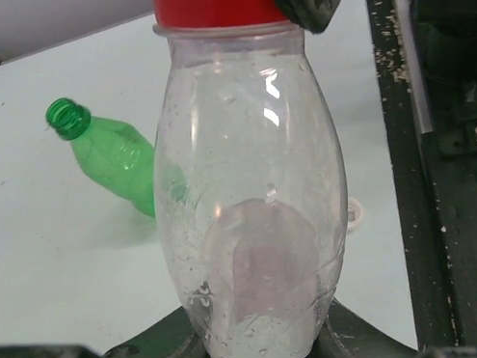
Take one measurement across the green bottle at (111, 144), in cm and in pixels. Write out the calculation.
Real span ≈ 5.8 cm
Endpoints: (90, 178), (126, 123)
Span in the image = √((126 − 90)² + (178 − 123)²) = 66 px
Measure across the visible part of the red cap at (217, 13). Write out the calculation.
Real span ≈ 2.5 cm
Endpoints: (155, 13), (282, 13)
Span in the image = 282 − 155 = 127 px
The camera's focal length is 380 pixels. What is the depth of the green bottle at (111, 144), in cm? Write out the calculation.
Distance = focal length × real span ÷ span in the image = 380 × 5.8 ÷ 66 = 33.4 cm
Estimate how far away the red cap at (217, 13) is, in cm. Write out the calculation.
Distance = focal length × real span ÷ span in the image = 380 × 2.5 ÷ 127 = 7.5 cm
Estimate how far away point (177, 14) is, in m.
0.070
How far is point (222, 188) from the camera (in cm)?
7.6
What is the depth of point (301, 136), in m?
0.079
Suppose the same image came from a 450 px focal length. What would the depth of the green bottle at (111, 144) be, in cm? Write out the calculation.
Distance = focal length × real span ÷ span in the image = 450 × 5.8 ÷ 66 = 39.5 cm
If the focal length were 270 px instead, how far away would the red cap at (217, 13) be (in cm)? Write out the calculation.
Distance = focal length × real span ÷ span in the image = 270 × 2.5 ÷ 127 = 5.3 cm
